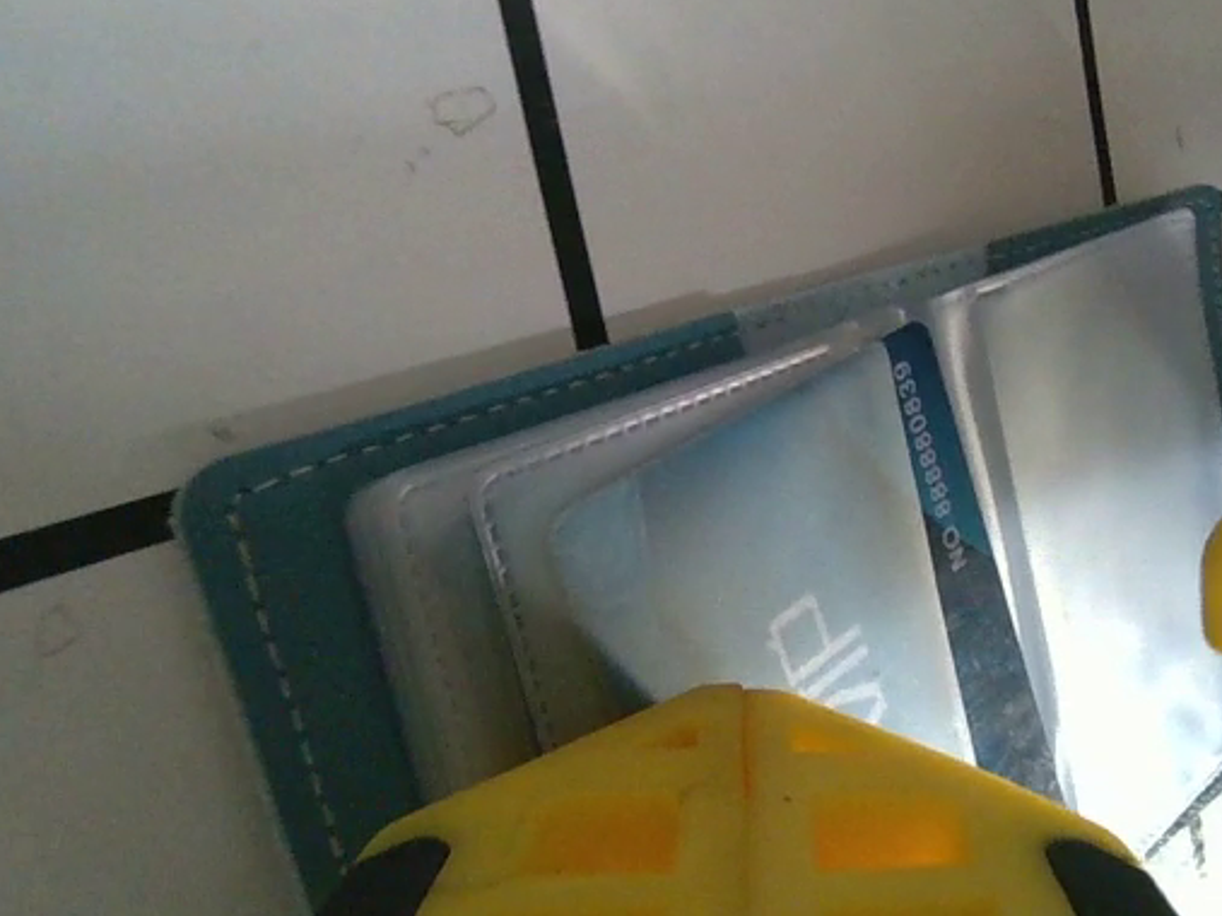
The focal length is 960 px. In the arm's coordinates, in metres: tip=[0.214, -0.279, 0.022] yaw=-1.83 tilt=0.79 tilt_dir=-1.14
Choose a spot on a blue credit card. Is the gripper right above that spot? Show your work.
Blue credit card: at (796, 555)
Spot straight below the gripper: (650, 700)
Offset right in the image ≈ 0.011 m
Offset up in the image ≈ 0.017 m
Image right, in the arm's axes = (cos(yaw), sin(yaw)) = (cos(-1.83), sin(-1.83)) = (-0.256, -0.967)
Image up, in the arm's axes = (-sin(yaw), cos(yaw)) = (0.967, -0.256)
Move = offset right · image right + offset up · image up = 0.011 · (-0.256, -0.967) + 0.017 · (0.967, -0.256) = (0.014, -0.015) m
Target = tip + move = (0.214, -0.279) + (0.014, -0.015) = (0.228, -0.294) m
Length of the move = √(0.014² + (-0.015)²) = 0.021 m
Lined up (within 0.02 m)? 0.021 ≥ 0.02, so no
